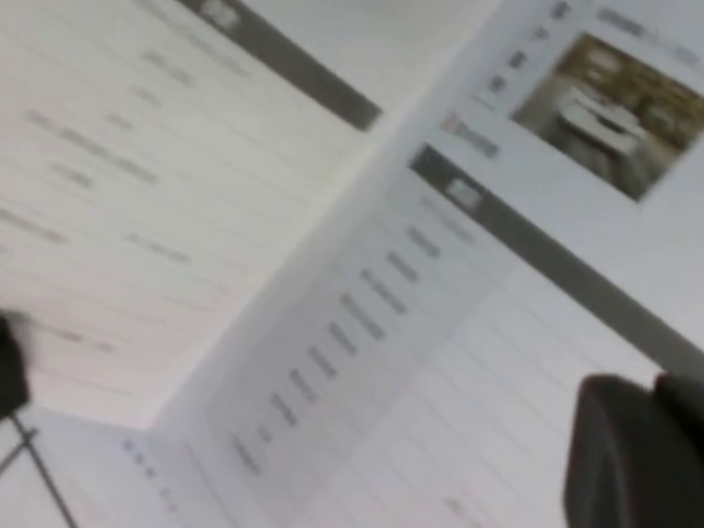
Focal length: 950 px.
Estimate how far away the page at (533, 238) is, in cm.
21.9
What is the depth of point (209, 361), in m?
0.253
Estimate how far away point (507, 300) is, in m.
0.215
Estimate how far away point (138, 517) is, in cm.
25.6
